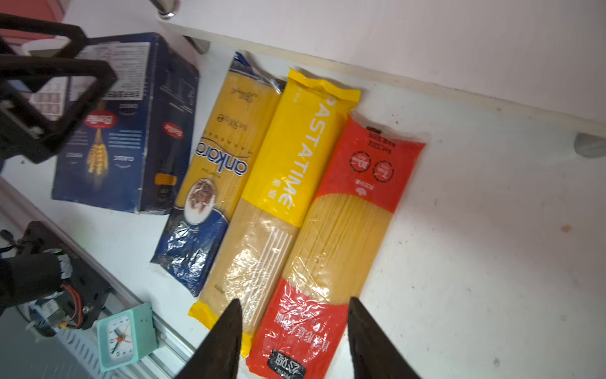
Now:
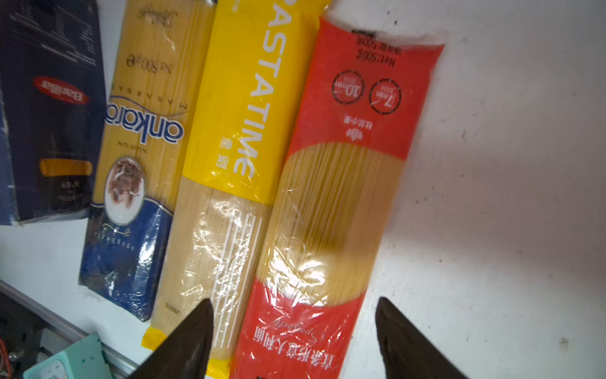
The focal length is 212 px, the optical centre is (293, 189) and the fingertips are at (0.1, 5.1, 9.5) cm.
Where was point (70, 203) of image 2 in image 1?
[162, 204]
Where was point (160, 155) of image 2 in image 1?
[228, 181]
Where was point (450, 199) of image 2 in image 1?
[423, 244]
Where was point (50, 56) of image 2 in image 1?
[172, 109]
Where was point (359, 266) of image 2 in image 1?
[355, 280]
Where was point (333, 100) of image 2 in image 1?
[349, 168]
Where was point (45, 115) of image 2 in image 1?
[162, 145]
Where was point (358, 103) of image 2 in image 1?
[365, 172]
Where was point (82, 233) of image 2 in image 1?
[162, 225]
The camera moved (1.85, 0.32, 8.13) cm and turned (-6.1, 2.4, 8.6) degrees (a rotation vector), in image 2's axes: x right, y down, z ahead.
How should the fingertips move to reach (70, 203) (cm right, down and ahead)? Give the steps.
Match in image 1: (162, 204)
Lens distortion: small
With the camera's turn undone = (162, 204) rotated by (6.1, -2.4, -8.6) degrees = (153, 202)
Disparity in x = 153 − 70 = 83 px
Pixels from centre = 153 − 293 = -140 px
Depth = (focal length × move right − pixels from centre × move ahead) / disparity = (212 × 1.85 − (-140) × 8.13) / 83 = (392.2 − (-1138.2)) / 83 = 1530.4 / 83 = 18.4 cm
Right of the camera = (x − centre x) × depth / focal length = (70 − 293) × 18.4 / 212 = -19.4 cm
Down from the camera = (y − centre y) × depth / focal length = (203 − 189) × 18.4 / 212 = 1.2 cm
Offset = (right, down, depth) − fingertips = (-19.4, 1.2, 18.4) − (0.1, 5.1, 9.5) = (-19.5, -3.9, 8.9) cm
If I closed now, would that point be between the fingertips? no
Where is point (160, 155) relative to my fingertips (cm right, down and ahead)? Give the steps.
Match in image 1: (228, 181)
Lens distortion: small
With the camera's turn undone = (228, 181) rotated by (6.1, -2.4, -8.6) degrees = (215, 169)
Disparity in x = 215 − 160 = 55 px
Pixels from centre = 215 − 293 = -78 px
Depth = (focal length × move right − pixels from centre × move ahead) / disparity = (212 × 1.85 − (-78) × 8.13) / 55 = (392.2 − (-634.14)) / 55 = 1026.34 / 55 = 18.7 cm
Right of the camera ≈ -11.7 cm
Down from the camera ≈ -2.8 cm
Offset = (right, down, depth) − fingertips = (-11.7, -2.8, 18.7) − (0.1, 5.1, 9.5) = (-11.8, -7.9, 9.2) cm
If I closed now, would that point be between the fingertips? no
